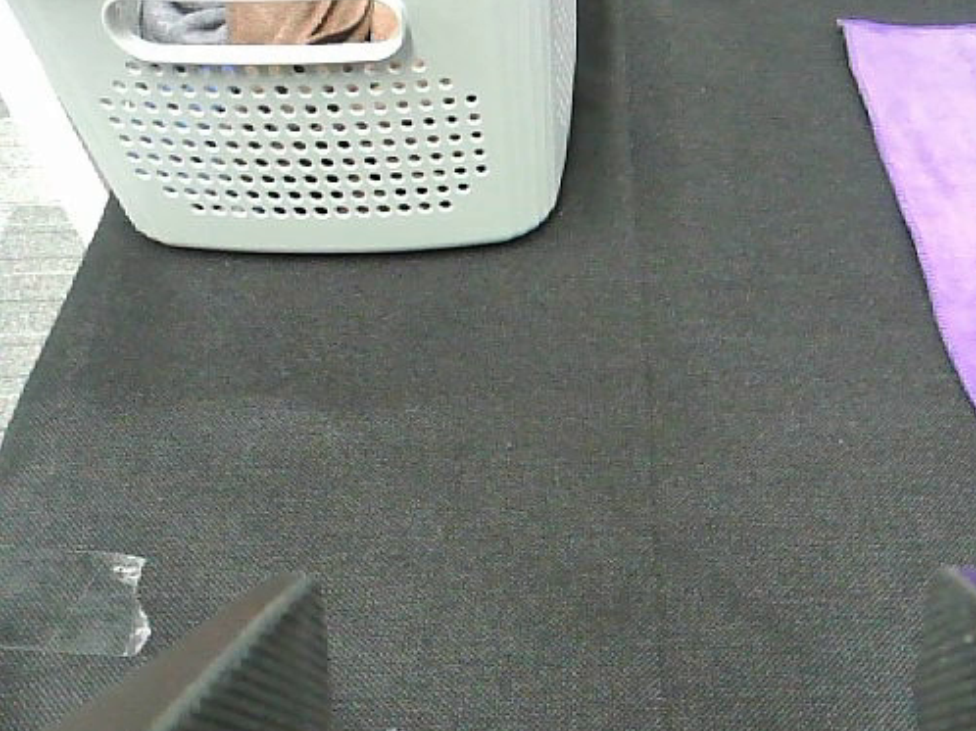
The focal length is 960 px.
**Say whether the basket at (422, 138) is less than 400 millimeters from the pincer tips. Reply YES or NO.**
YES

